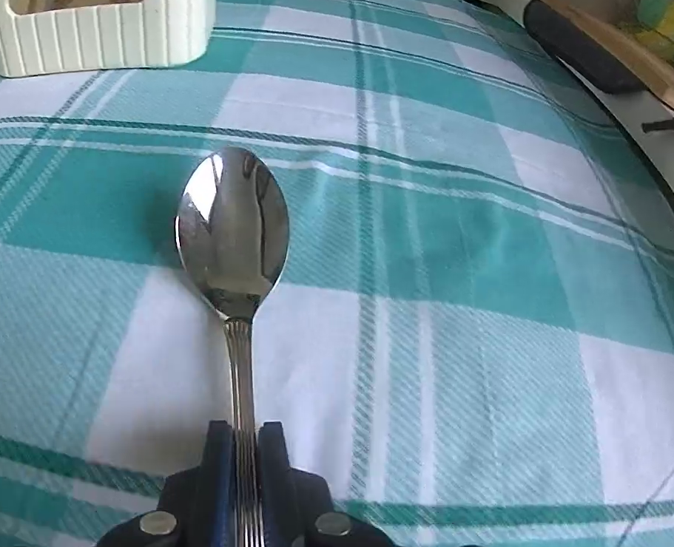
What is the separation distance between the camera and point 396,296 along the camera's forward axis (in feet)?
0.563

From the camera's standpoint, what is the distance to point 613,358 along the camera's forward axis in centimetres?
17.8

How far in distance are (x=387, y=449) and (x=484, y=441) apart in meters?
0.036

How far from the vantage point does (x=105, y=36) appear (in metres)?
0.238

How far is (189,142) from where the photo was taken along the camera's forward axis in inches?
8.32

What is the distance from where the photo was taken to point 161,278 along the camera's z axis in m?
0.154

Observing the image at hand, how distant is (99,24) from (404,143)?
0.668 feet

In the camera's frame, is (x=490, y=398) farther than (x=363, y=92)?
No

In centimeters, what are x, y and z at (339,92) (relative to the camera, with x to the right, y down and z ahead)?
(0.5, -11.7, 27.7)

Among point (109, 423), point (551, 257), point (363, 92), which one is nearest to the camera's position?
point (109, 423)

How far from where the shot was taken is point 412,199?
0.214 m

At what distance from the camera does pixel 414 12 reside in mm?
473

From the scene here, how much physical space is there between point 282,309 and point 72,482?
8.9 centimetres

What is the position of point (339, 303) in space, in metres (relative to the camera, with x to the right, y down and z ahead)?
(0.001, 0.011, 0.163)

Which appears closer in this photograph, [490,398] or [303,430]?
[303,430]

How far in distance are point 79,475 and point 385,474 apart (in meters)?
0.089

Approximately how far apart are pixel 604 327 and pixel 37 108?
0.328 metres

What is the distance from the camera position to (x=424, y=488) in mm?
125

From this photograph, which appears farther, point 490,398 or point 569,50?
point 569,50

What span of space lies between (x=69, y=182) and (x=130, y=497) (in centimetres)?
14.4

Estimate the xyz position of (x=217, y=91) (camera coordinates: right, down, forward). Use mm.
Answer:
(-67, -111, 252)

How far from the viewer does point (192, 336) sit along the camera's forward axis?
0.464 feet

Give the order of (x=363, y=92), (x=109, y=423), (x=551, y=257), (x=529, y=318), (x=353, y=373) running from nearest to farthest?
1. (x=109, y=423)
2. (x=353, y=373)
3. (x=529, y=318)
4. (x=551, y=257)
5. (x=363, y=92)
